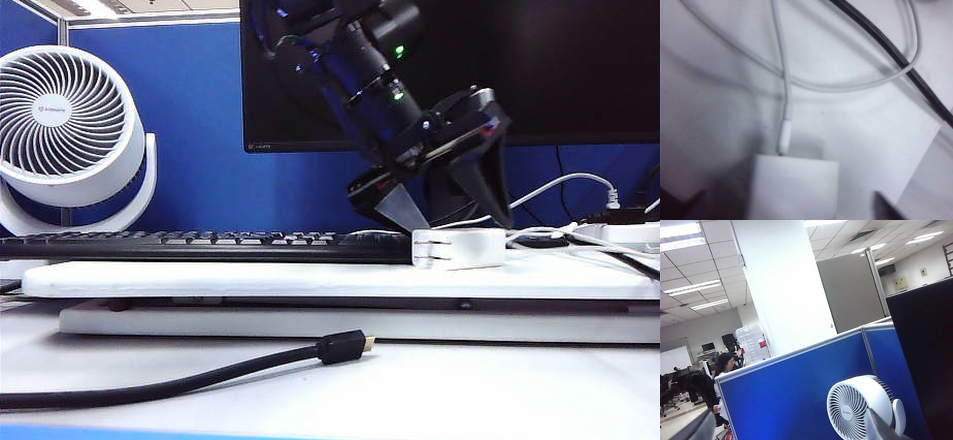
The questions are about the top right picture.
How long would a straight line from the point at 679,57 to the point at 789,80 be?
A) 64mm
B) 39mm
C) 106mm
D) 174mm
A
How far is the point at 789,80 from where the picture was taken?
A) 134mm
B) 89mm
A
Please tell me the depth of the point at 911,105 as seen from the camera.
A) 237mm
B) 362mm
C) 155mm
C
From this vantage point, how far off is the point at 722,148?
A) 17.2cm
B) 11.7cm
B
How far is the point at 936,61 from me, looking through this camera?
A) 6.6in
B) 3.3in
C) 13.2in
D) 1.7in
A
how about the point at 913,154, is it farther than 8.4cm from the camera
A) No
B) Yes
B
